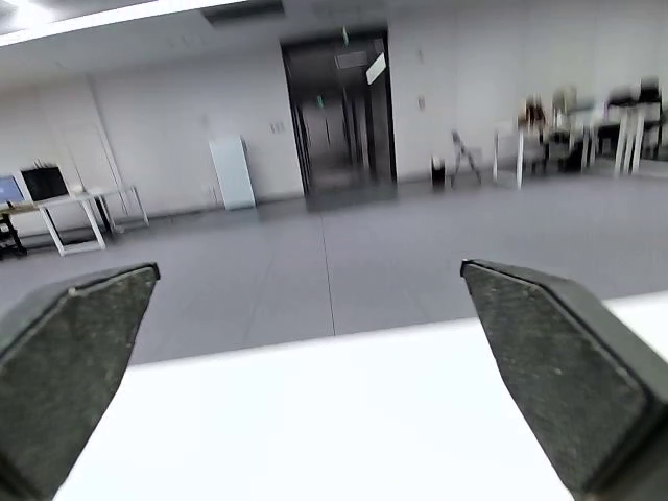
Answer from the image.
Q: In terms of depth, which comes first from the camera: point (x=436, y=481) or point (x=330, y=396)?
A: Point (x=436, y=481).
Q: Checking: how far is point (x=78, y=435) from my camera right now? Use meters.
A: 0.064 m.
Q: How far into the scene is point (x=362, y=343), counting from the camera? Use meters.
A: 0.402 m.
